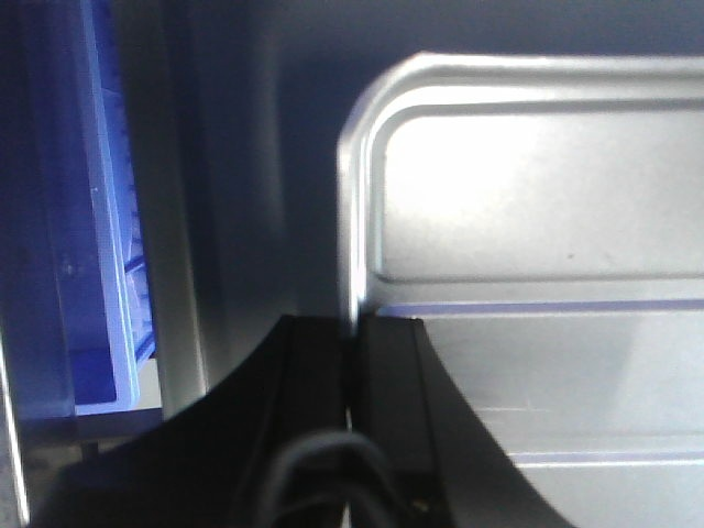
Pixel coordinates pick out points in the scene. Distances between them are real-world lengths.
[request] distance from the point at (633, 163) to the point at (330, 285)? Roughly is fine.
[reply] I'd say 3 in.
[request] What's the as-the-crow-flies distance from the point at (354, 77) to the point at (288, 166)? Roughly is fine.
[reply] About 1 in, straight-line.
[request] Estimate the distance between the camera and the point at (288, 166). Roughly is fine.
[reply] The depth is 5 in.
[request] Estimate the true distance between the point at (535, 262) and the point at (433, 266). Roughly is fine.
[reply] Roughly 1 in in a straight line.
